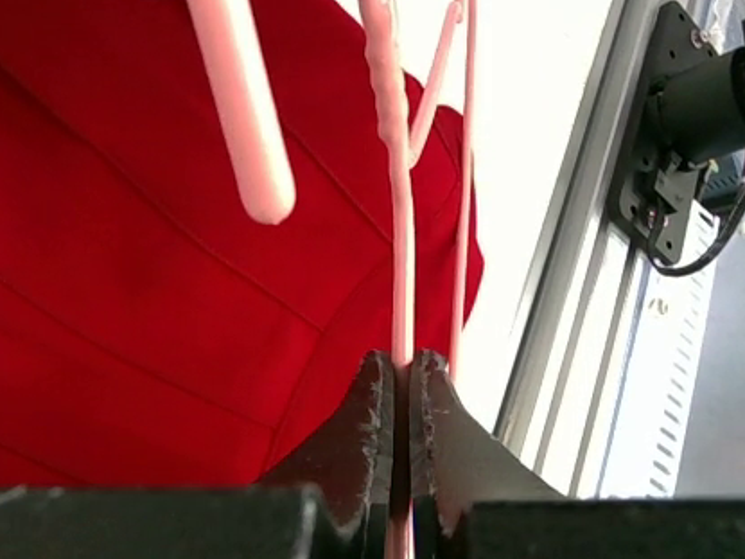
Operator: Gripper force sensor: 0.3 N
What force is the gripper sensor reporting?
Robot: The gripper sensor is reporting a force of 0.3 N.
Operator: How far are the pincers' tips from the spot @ (47, 247) (centimetres)? Answer in a sentence.
Robot: It measures 14.0 cm.
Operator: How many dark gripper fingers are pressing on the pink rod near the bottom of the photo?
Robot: Two gripper fingers are pressing on the pink rod.
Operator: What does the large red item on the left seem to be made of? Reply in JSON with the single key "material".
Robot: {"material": "fabric"}
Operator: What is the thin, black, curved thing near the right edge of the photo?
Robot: It is a black cable.
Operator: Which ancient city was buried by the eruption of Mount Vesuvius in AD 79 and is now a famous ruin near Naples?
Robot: Pompeii was buried by the eruption of Mount Vesuvius in AD 79.
